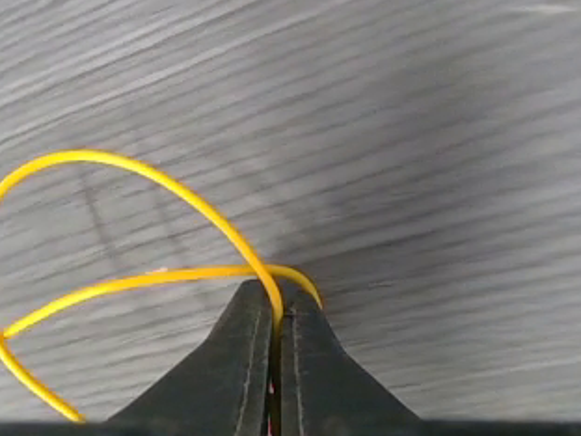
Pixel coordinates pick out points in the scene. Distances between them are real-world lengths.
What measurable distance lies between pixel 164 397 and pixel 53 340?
0.096 meters

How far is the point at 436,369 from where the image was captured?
0.476 feet

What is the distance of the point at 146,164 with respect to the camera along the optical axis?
156mm

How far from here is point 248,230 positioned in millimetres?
151

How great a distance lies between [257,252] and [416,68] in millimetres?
49

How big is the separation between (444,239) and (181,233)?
5.6cm

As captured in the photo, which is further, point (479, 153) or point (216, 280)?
point (216, 280)

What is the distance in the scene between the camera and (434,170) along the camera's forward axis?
136 millimetres

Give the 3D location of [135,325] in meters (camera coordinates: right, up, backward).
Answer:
(-0.035, -0.024, -0.166)

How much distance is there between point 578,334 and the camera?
134 mm

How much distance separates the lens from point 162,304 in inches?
6.40

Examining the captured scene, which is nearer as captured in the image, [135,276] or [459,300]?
[459,300]

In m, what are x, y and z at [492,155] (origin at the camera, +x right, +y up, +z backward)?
(0.037, 0.011, -0.132)

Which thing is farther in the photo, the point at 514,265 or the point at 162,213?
the point at 162,213

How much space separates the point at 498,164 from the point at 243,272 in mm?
56

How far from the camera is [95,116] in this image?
15.7cm

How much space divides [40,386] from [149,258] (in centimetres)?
4.5

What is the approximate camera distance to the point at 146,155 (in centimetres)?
15.5

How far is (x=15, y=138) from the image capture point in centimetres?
16.5

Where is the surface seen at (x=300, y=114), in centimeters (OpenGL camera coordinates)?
(0.2, 2.0, -14.2)
